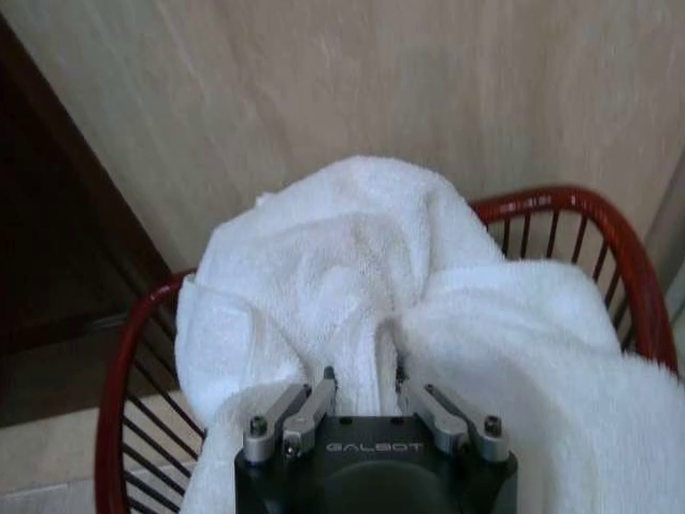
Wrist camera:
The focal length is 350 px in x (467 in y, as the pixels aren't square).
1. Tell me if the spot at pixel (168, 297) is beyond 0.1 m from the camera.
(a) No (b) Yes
(b) Yes
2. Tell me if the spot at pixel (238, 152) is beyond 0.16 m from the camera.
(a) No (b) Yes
(b) Yes
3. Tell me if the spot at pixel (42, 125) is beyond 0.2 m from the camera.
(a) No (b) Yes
(b) Yes
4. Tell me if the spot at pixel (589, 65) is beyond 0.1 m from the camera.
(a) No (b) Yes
(b) Yes
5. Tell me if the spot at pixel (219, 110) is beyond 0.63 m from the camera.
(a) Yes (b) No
(b) No
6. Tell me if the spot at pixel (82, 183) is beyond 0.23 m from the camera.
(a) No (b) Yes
(b) Yes
